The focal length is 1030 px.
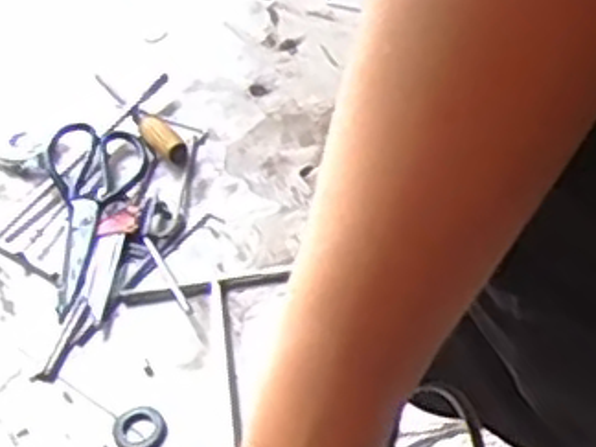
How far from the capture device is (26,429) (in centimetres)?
84.1

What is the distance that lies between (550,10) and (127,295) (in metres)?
0.686

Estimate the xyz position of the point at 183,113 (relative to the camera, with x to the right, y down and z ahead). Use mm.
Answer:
(-125, -120, 1113)

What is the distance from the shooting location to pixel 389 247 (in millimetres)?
299

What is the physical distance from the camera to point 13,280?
3.136 ft

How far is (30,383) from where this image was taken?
87.0 centimetres

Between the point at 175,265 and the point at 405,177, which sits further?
the point at 175,265

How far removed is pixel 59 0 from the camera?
1.256m

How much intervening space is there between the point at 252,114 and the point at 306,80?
0.265 feet

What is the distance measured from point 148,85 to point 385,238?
85.7cm

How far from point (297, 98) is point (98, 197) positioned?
24.9 centimetres

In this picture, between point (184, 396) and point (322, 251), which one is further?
point (184, 396)

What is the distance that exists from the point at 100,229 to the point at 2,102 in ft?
0.734

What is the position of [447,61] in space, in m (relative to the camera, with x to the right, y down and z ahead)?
(0.044, -0.047, 0.302)

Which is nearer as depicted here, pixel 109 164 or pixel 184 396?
pixel 184 396

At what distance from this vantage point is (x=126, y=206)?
1002 mm

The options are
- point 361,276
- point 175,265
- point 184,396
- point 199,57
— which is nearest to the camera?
point 361,276

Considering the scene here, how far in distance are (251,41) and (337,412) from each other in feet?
3.086

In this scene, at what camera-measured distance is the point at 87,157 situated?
103.8cm

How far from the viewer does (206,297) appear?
0.926 meters

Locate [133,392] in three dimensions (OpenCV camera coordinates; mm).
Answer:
(-137, 141, 858)

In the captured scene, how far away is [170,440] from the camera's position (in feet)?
2.702

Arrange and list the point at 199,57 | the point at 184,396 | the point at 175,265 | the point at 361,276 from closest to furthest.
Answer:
the point at 361,276 → the point at 184,396 → the point at 175,265 → the point at 199,57
